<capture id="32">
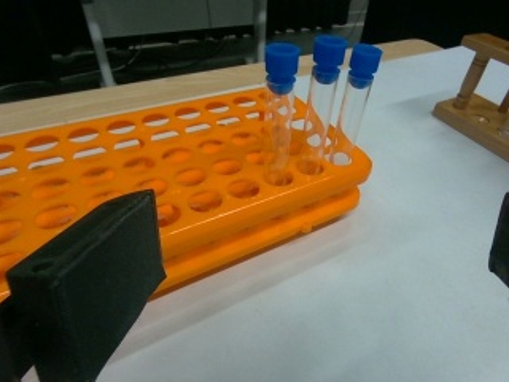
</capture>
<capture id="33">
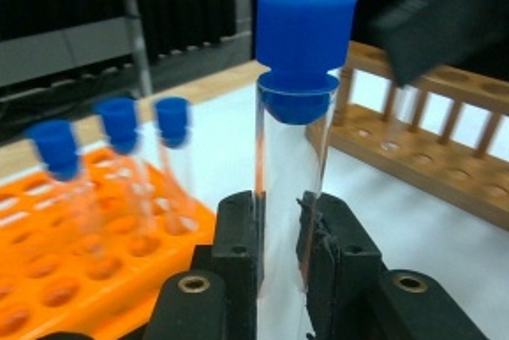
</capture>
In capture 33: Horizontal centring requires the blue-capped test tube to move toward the right.
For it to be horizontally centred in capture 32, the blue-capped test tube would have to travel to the left.
